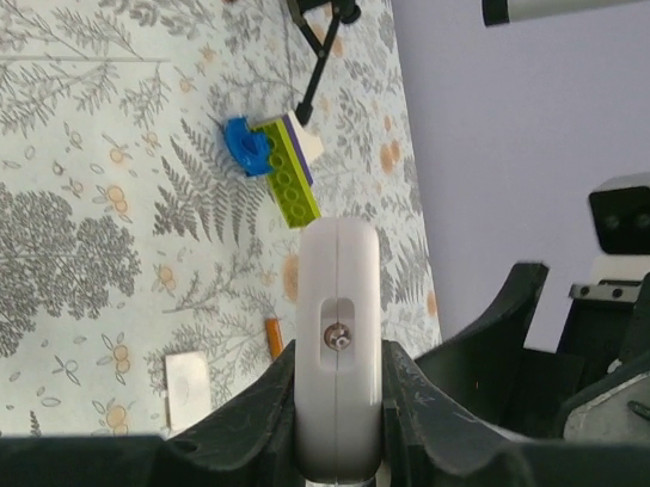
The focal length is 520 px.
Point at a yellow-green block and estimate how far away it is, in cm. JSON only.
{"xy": [288, 178], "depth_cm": 43.8}
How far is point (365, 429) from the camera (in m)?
0.096
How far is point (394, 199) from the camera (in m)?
0.703
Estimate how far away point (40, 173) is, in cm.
26.9
